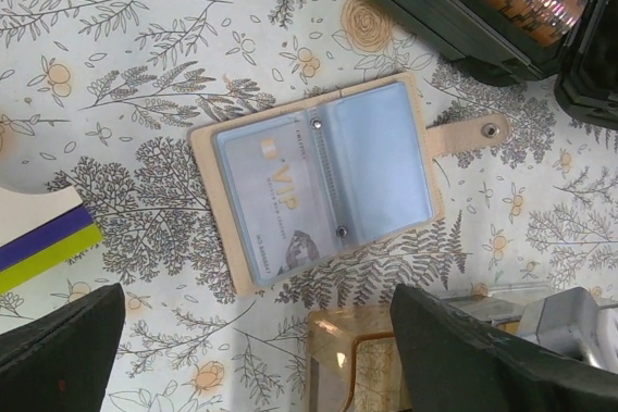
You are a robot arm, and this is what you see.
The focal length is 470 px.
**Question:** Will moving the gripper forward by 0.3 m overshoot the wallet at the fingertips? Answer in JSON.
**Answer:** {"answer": true}

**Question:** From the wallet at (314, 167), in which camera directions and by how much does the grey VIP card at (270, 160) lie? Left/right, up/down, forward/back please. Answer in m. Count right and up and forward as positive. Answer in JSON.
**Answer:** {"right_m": -0.028, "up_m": 0.003, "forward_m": -0.011}

